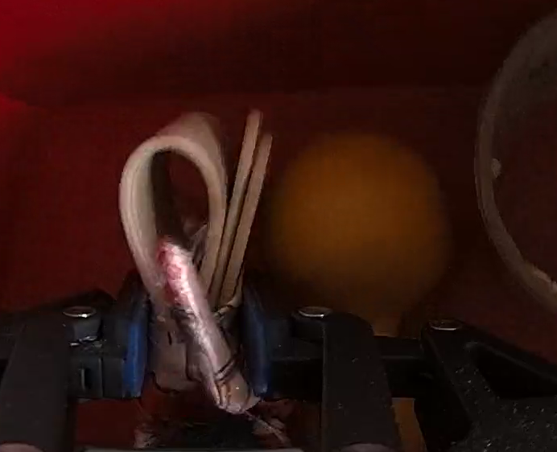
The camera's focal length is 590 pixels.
Query: What's farther from the viewpoint: point x=429, y=67 or point x=483, y=445? Use a full sentence.
Result: Of point x=429, y=67 and point x=483, y=445, the one with the larger depth is point x=429, y=67.
Query: What's farther from the viewpoint: point x=356, y=368 or point x=26, y=142? Use a full sentence.
Result: Of point x=356, y=368 and point x=26, y=142, the one with the larger depth is point x=26, y=142.
Query: What's farther from the viewpoint: point x=417, y=248 or point x=41, y=279? Use a full sentence.
Result: Of point x=417, y=248 and point x=41, y=279, the one with the larger depth is point x=41, y=279.
Query: Does point x=60, y=392 lie beyond 0.13 m of the camera? (yes/no)
Result: No
